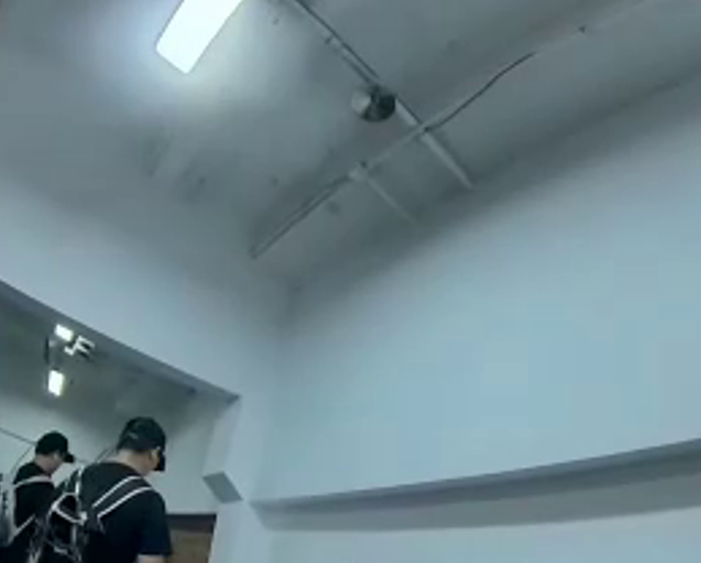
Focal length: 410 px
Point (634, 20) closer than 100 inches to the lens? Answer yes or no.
yes
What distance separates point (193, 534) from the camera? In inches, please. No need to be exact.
The depth is 132 inches.
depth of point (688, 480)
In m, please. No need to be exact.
0.78 metres.
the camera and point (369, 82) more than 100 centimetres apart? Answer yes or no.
yes
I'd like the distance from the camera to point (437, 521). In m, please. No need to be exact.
Looks like 1.40 metres.
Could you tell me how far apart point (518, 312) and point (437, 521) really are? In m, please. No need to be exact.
0.90 metres or so.
